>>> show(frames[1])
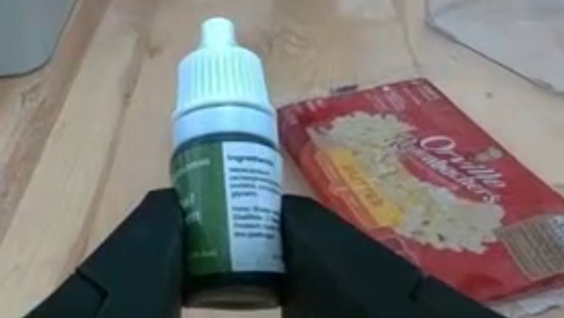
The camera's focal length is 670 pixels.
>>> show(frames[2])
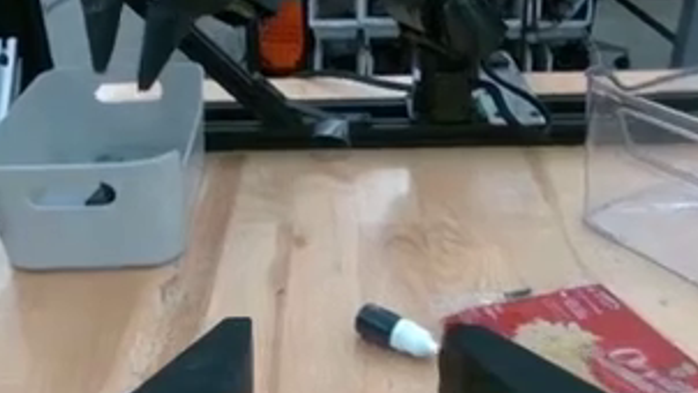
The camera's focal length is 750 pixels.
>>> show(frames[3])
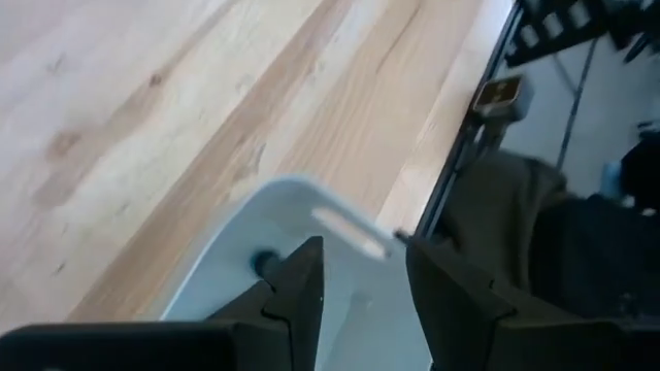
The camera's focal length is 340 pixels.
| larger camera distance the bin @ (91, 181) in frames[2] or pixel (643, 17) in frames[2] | Pixel (643, 17) in frames[2] |
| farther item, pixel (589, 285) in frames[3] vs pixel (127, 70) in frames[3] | Pixel (589, 285) in frames[3] |
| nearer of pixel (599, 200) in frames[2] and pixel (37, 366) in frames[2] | Pixel (37, 366) in frames[2] |
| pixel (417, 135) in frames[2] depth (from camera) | 65.8 centimeters |
